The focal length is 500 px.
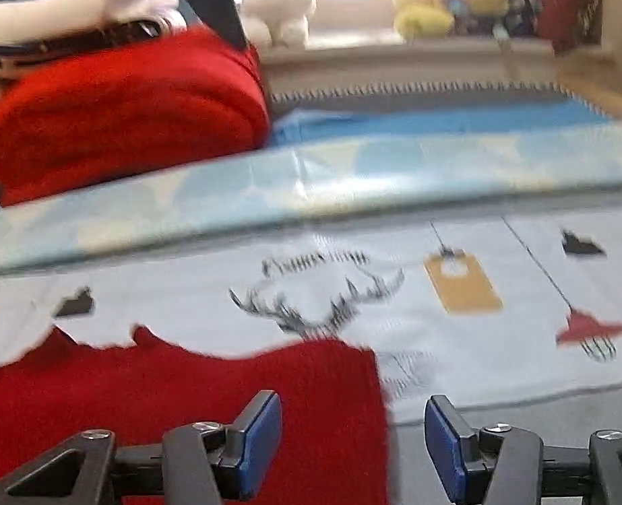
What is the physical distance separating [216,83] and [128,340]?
20.45 inches

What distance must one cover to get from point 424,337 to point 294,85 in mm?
1063

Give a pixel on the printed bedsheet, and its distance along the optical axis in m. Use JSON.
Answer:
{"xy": [494, 347], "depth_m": 0.417}

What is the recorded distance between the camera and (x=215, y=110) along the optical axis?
2.787 ft

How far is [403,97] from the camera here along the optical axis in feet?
4.047

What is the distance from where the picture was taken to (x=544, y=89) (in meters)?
1.241

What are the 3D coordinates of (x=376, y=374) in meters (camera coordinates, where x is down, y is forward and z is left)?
(0.087, 0.349, -0.046)

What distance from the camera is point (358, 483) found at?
283 millimetres

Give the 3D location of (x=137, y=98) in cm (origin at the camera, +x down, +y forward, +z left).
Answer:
(-27.0, 81.7, 30.5)

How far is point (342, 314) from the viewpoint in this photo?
0.488 meters

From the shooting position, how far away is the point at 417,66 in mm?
1300

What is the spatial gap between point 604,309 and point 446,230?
0.229 metres

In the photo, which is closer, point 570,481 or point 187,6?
point 570,481

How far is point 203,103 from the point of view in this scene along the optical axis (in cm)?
83.9

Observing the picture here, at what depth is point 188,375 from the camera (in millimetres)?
395

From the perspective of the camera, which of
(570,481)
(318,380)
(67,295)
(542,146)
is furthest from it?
(542,146)

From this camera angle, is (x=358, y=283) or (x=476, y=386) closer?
(x=476, y=386)

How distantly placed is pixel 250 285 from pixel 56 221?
456 millimetres
